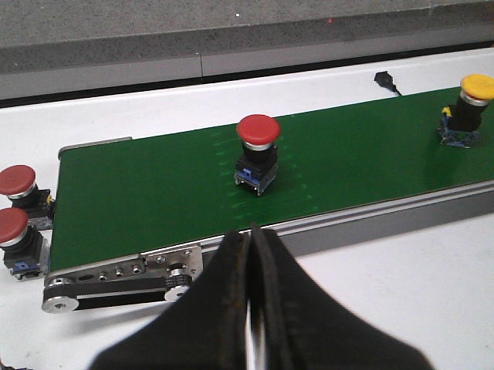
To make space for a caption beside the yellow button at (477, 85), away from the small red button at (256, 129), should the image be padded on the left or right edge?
Right.
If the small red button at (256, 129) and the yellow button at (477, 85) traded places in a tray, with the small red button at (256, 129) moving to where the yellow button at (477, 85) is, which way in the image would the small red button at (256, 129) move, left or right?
Right.
